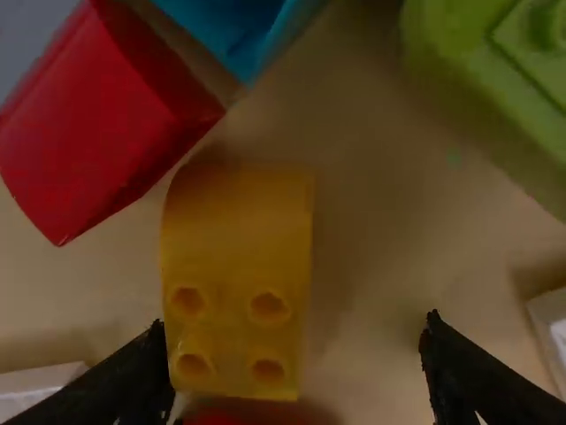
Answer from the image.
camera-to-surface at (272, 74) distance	8.3 centimetres
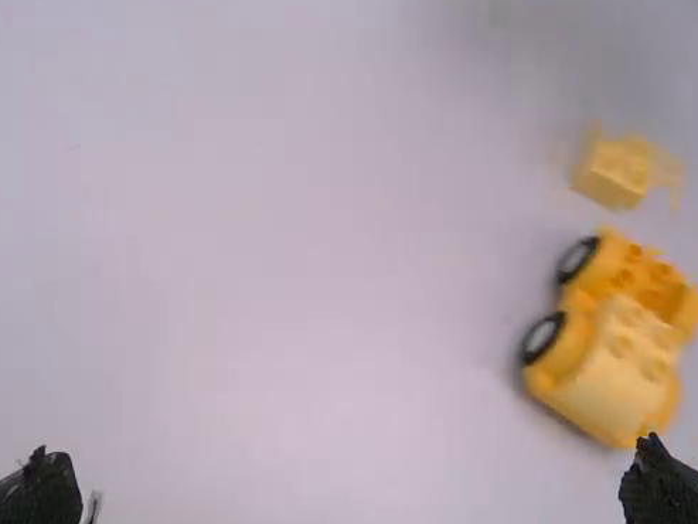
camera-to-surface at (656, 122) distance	34.3 centimetres
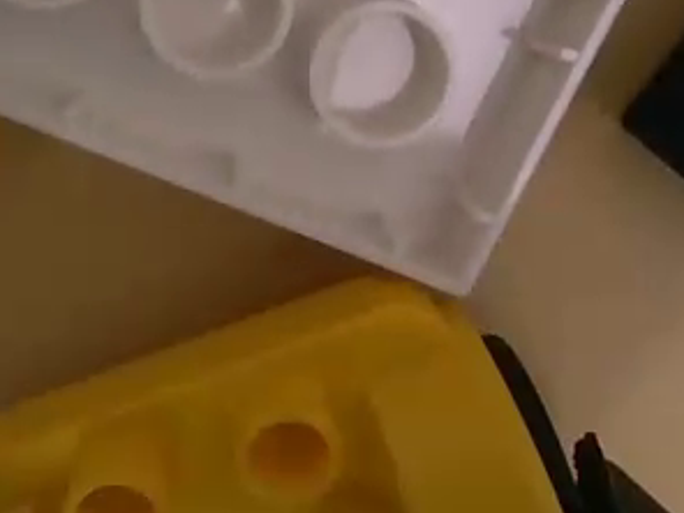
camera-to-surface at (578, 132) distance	9.8 centimetres
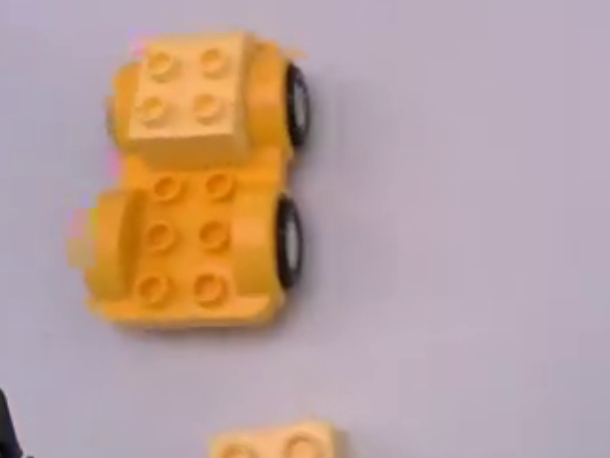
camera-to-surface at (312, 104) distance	25.6 centimetres
